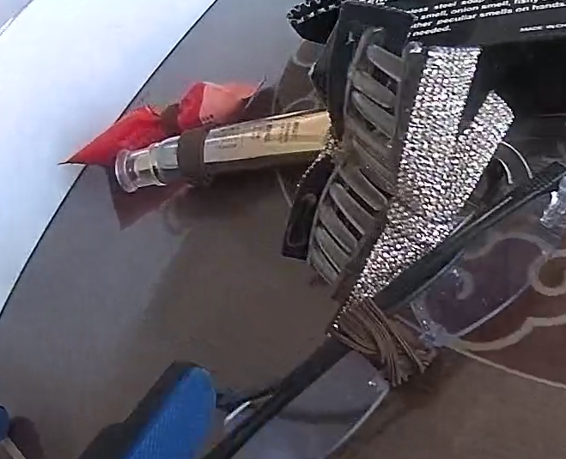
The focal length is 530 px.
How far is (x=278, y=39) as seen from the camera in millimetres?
298

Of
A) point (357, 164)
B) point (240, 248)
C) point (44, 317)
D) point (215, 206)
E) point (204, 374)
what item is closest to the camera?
point (204, 374)

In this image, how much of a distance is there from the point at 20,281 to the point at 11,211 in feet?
0.131

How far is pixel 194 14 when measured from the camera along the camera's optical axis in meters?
0.376

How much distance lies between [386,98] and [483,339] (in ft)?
0.240

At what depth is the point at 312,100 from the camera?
24.4 centimetres

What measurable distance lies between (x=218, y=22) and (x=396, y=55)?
274 mm

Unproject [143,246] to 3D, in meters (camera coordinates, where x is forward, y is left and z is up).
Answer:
(0.242, 0.066, -0.008)

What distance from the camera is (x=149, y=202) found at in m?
0.260

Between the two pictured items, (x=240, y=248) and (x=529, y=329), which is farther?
(x=240, y=248)

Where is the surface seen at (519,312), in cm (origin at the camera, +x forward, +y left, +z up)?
(13.9, -6.6, -2.4)

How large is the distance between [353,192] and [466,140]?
0.035 metres

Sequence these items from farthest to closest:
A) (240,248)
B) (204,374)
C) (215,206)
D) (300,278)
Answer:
(215,206)
(240,248)
(300,278)
(204,374)

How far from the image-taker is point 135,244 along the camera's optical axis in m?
0.246

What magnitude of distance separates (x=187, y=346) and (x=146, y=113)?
12.9 cm

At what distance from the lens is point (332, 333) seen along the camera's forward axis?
13.6cm

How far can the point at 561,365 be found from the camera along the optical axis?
0.124 m

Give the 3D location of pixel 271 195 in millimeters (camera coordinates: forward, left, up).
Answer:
(218, 5, 14)

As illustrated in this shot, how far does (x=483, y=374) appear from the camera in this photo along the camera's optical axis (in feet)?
0.440

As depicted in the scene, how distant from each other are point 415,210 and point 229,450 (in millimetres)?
81

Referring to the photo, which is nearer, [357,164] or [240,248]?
[357,164]

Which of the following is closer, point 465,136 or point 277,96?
point 465,136

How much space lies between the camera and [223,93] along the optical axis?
239 mm
